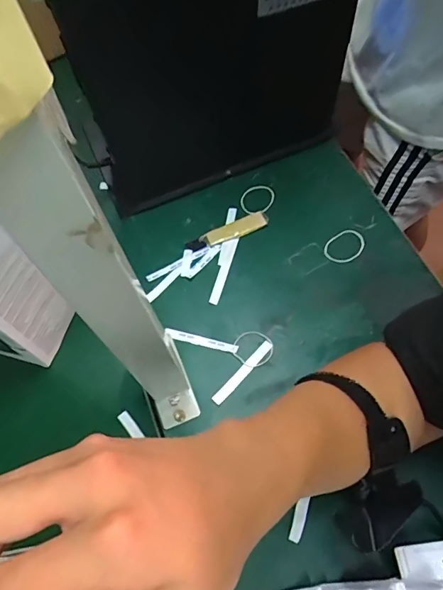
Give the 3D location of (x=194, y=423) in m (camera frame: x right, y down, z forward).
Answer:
(-0.027, 0.132, 0.451)

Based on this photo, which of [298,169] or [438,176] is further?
[438,176]

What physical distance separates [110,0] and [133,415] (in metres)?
0.497

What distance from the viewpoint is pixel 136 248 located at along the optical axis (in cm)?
54.4

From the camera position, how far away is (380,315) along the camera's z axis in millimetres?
496

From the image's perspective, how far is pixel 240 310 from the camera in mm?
505

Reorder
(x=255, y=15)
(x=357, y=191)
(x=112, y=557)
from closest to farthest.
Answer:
(x=112, y=557) → (x=255, y=15) → (x=357, y=191)

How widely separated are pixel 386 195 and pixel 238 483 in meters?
0.630

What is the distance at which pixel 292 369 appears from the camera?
1.554 ft

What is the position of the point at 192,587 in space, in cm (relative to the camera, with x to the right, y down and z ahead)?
(-1.1, 11.6, 17.5)

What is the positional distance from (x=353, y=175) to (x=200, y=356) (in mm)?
317

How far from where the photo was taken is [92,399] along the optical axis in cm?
49.9

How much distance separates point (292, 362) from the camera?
47.7 cm

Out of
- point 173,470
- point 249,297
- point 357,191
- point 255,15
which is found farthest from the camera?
point 357,191

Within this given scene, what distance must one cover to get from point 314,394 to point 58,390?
1.023 feet

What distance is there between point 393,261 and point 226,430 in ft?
1.217

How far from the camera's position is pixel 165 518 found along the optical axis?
0.173 m

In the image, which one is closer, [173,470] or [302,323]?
[173,470]

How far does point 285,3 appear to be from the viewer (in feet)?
1.384

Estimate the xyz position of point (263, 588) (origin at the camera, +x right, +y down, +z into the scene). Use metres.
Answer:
(0.036, 0.255, 0.382)

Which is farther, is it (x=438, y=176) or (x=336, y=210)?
(x=438, y=176)

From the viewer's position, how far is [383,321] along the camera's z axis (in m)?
0.491

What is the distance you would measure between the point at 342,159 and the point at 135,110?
311 millimetres
